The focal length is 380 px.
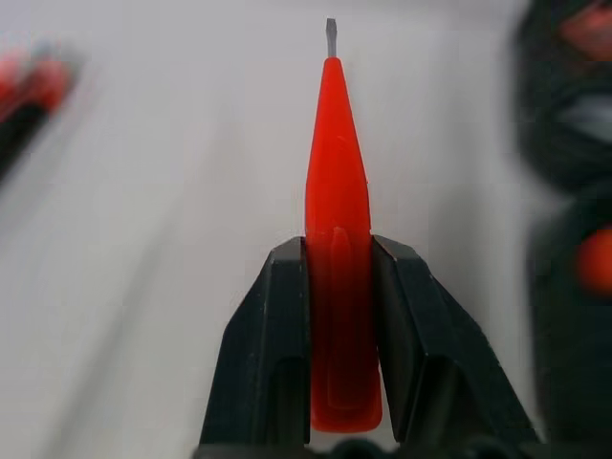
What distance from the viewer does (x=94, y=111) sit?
0.533 ft

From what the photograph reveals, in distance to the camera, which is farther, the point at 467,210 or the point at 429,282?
the point at 467,210

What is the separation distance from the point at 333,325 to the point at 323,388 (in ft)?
0.046

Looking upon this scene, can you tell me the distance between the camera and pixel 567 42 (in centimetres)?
16.5

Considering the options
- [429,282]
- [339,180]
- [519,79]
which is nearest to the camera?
[429,282]

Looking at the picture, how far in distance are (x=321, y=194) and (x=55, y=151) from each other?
0.400ft

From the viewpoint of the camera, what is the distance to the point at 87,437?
0.099 metres

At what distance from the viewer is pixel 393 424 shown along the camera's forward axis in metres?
0.072

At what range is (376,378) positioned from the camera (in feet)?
0.275

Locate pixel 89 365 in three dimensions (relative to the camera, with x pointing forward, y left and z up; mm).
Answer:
(109, 63, -39)

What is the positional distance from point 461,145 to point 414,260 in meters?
0.098

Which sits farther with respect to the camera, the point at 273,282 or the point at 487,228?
the point at 487,228

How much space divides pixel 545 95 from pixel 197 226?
0.149 m

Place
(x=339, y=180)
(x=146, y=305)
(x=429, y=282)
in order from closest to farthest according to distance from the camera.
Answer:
(x=429, y=282) → (x=339, y=180) → (x=146, y=305)

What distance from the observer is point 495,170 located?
14.8 cm

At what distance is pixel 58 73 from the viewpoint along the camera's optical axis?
0.171 metres

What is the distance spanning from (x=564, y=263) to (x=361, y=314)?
2.80 inches

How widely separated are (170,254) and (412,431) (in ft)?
0.309

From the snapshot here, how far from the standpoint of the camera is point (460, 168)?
0.149 meters

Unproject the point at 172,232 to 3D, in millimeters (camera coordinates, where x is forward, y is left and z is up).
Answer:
(133, 47, -1)

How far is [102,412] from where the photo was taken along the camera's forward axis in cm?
10.2

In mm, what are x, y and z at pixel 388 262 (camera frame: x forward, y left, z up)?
(78, -17, -7)

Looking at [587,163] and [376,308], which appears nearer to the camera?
[376,308]
